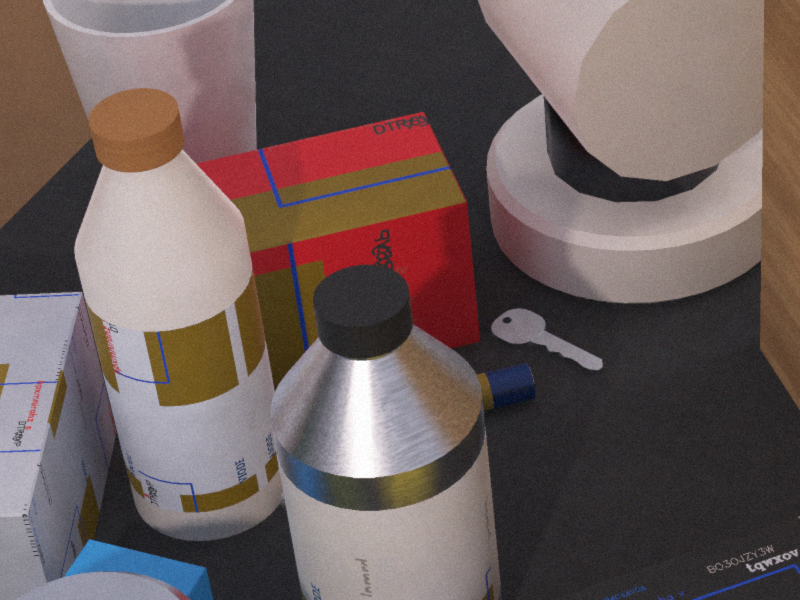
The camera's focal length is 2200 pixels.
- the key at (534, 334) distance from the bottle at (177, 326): 7.3 inches.
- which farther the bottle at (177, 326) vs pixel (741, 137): Pixel (741, 137).
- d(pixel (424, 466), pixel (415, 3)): 17.6 inches.
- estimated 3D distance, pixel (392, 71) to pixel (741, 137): 9.0 inches.
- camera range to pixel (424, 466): 27.0 inches.
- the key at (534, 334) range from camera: 34.7 inches.
